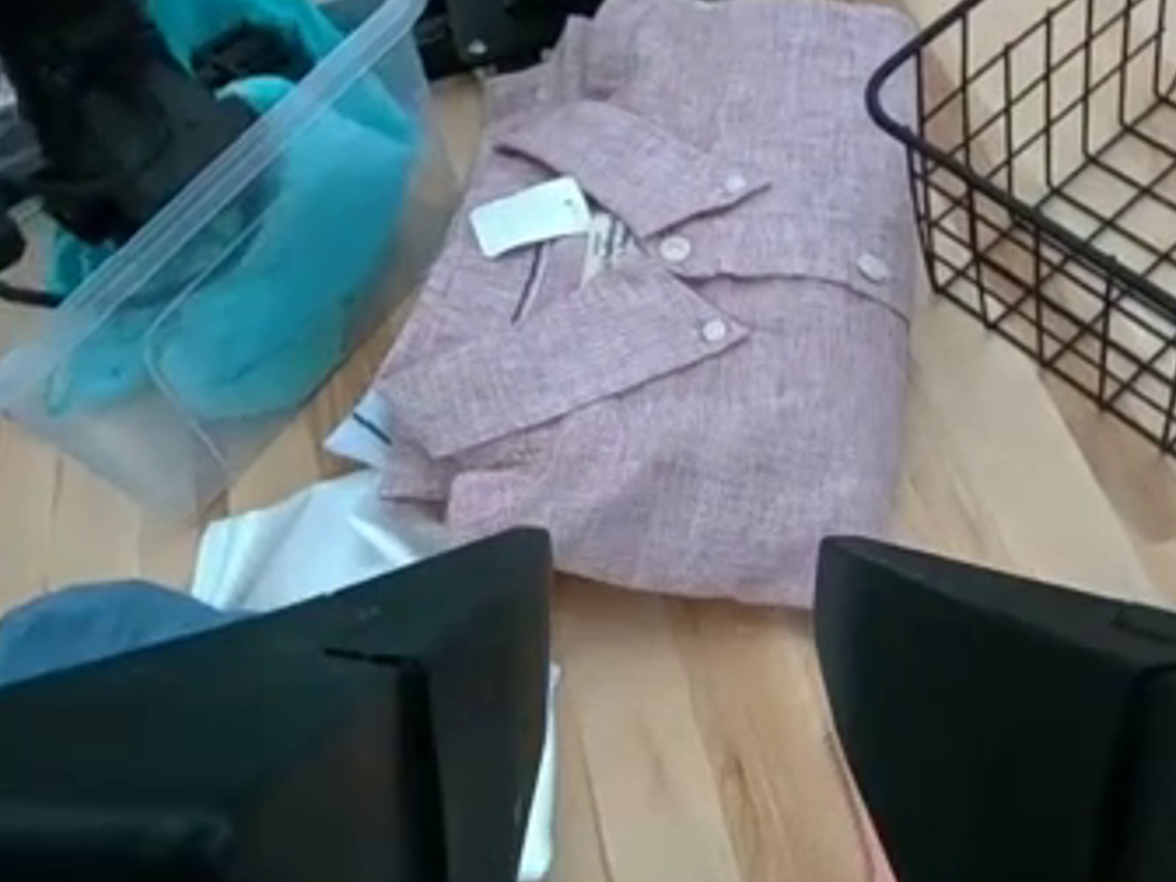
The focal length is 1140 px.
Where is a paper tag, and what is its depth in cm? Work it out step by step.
Pixel: (544, 211)
Edge pixels: (479, 236), (585, 200)
Size in pixels = sqrt((585 - 479)**2 + (236 - 200)**2) = 112 px
True size ~ 4.9 cm
Distance from the camera = focal length * true size / size in pixels = 1140 * 4.9 / 112 = 49.9 cm
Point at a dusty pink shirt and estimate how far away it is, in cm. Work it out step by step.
Pixel: (642, 397)
Edge pixels: (436, 265), (909, 311)
Size in pixels = sqrt((909 - 436)**2 + (311 - 265)**2) = 475 px
True size ~ 19.9 cm
Distance from the camera = focal length * true size / size in pixels = 1140 * 19.9 / 475 = 47.8 cm
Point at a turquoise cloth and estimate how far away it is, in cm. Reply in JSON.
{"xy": [239, 323], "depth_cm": 48.5}
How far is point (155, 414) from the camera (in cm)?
47.6
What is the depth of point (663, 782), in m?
0.413
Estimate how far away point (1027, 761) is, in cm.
7.2
